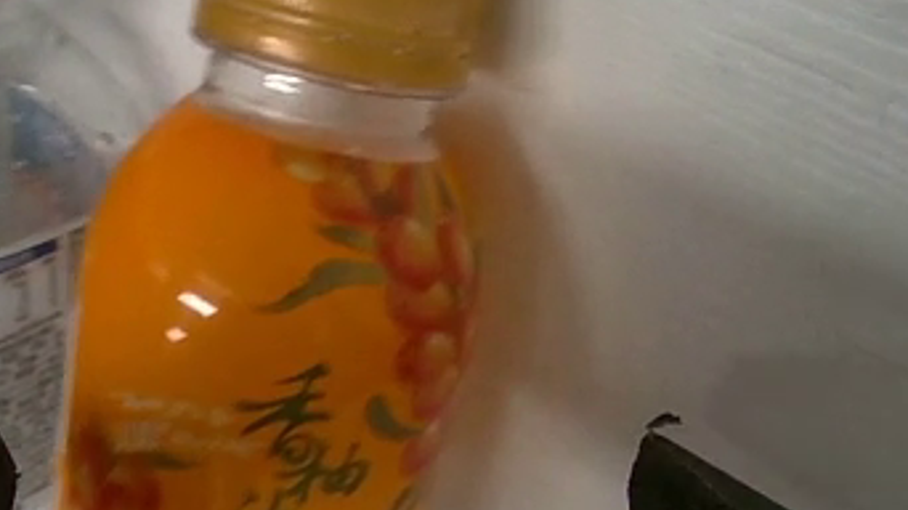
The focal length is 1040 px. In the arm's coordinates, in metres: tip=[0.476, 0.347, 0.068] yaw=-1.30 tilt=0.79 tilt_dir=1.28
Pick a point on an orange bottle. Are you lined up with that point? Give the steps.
Orange bottle: at (282, 269)
Where the gripper would land if it went straight down: (317, 453)
Gap right in the picture ≈ -0.005 m
Gap up in the picture ≈ 0.028 m
Picture right, in the arm's axes = (cos(yaw), sin(yaw)) = (cos(-1.30), sin(-1.30)) = (0.267, -0.964)
Picture up, in the arm's axes = (-sin(yaw), cos(yaw)) = (0.964, 0.267)
Move = gap right * picture right + gap up * picture up = -0.005 * (0.267, -0.964) + 0.028 * (0.964, 0.267) = (0.026, 0.012) m
New position = tip + move = (0.476, 0.347) + (0.026, 0.012) = (0.502, 0.359) m
Distance to move = sqrt(0.026^2 + 0.012^2) = 0.029 m
Lined up (within 0.02 m)? 0.029 >= 0.02, so no
